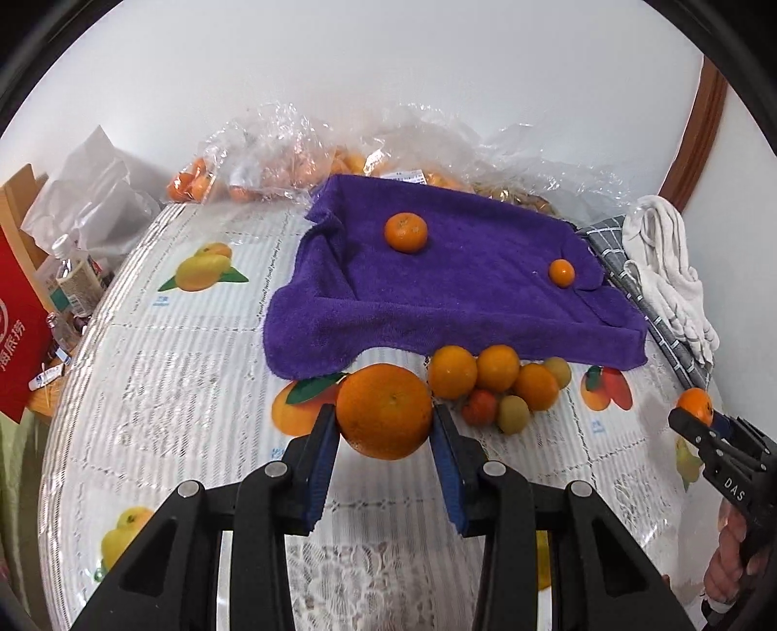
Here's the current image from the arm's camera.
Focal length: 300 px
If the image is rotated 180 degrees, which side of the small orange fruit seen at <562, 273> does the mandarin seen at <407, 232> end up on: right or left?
right

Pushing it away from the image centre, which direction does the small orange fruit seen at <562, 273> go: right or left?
right

